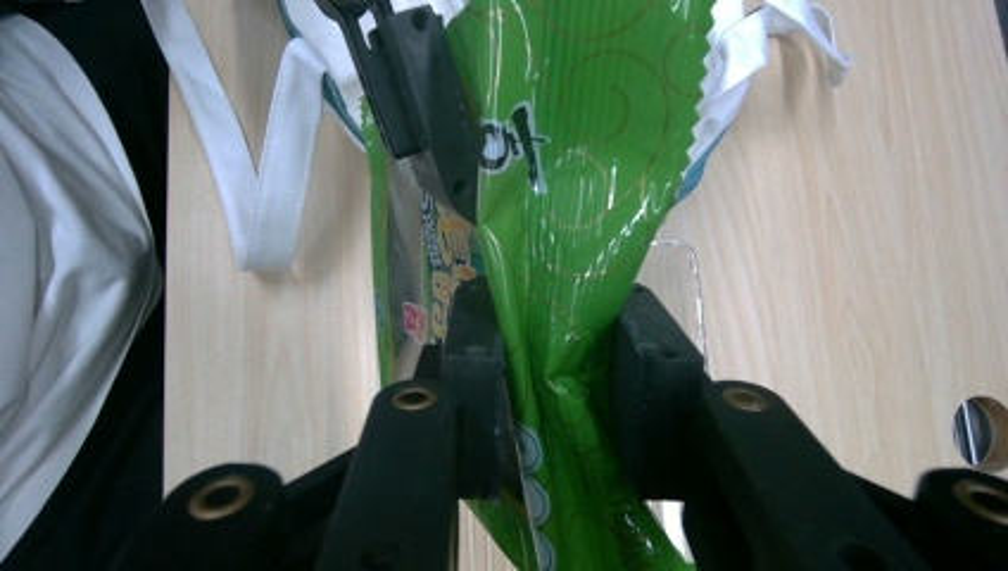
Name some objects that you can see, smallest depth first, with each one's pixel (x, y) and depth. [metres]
- white fabric strap: [738, 41], 0.225 m
- white fabric strap: [265, 205], 0.257 m

